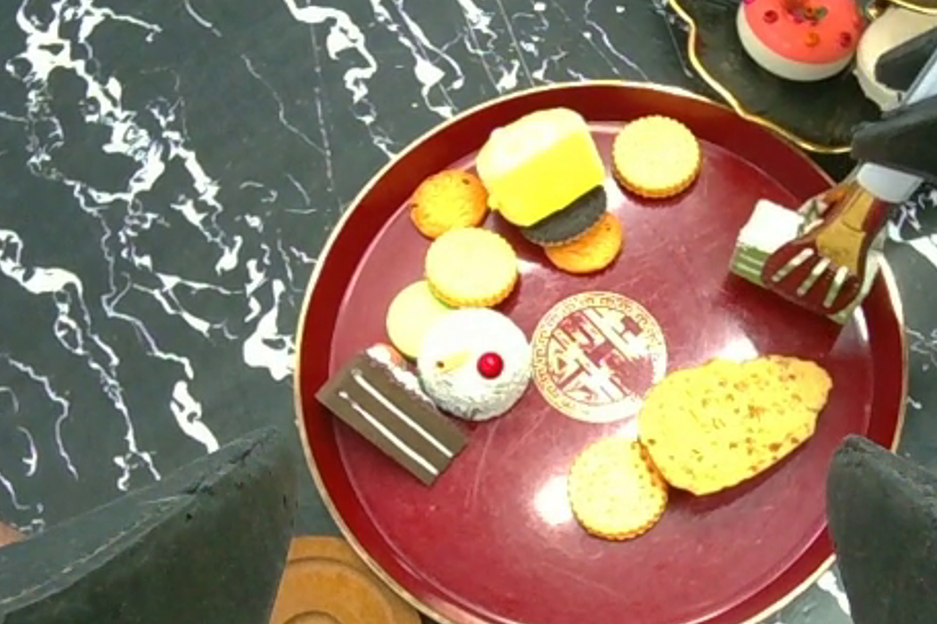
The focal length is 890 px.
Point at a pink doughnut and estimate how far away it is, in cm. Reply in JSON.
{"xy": [802, 23], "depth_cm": 48.0}
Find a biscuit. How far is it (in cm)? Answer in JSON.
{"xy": [615, 483], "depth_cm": 42.6}
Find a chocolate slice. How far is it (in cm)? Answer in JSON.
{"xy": [379, 403], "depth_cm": 42.3}
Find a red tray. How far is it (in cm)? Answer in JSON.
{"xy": [481, 551], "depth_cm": 43.1}
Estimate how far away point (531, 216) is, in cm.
45.7
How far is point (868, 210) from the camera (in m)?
0.374
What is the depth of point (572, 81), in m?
0.520
